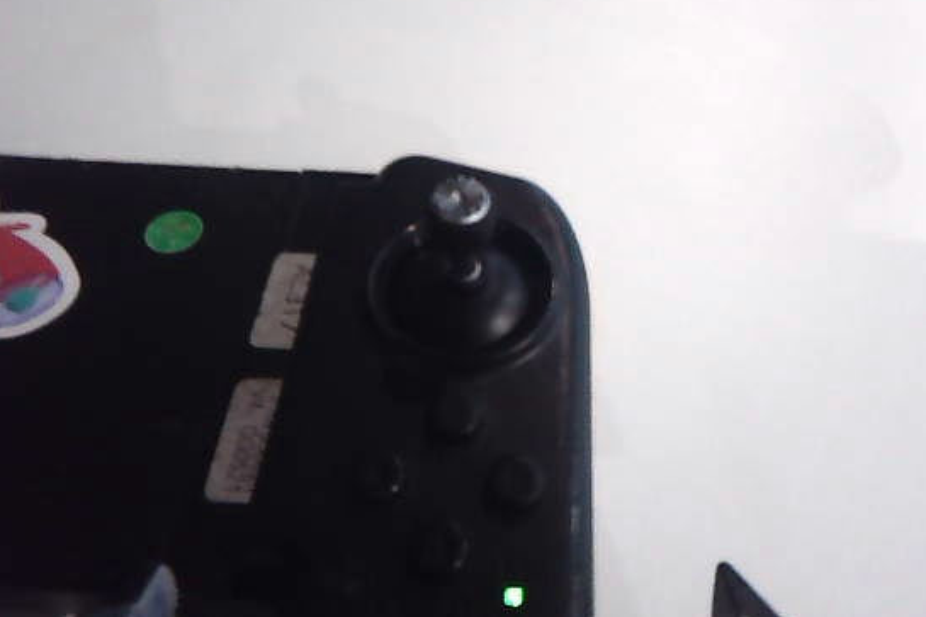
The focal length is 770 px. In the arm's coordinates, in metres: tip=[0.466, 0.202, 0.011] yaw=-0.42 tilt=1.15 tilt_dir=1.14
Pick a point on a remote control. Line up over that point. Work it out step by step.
Remote control: at (294, 388)
Spot straight below the gripper: (438, 572)
Offset right in the picture ≈ -0.021 m
Offset up in the picture ≈ 0.023 m
Picture right, in the arm's axes = (cos(yaw), sin(yaw)) = (cos(-0.42), sin(-0.42)) = (0.913, -0.408)
Picture up, in the arm's axes = (-sin(yaw), cos(yaw)) = (0.408, 0.913)
Move = offset right × picture right + offset up × picture up = -0.021 × (0.913, -0.408) + 0.023 × (0.408, 0.913) = (-0.010, 0.030) m
Target = tip + move = (0.466, 0.202) + (-0.010, 0.030) = (0.456, 0.232) m
Length of the move = √((-0.010)² + 0.030²) = 0.032 m
Lined up before moving (within 0.02 m)? 0.032 ≥ 0.02, so no
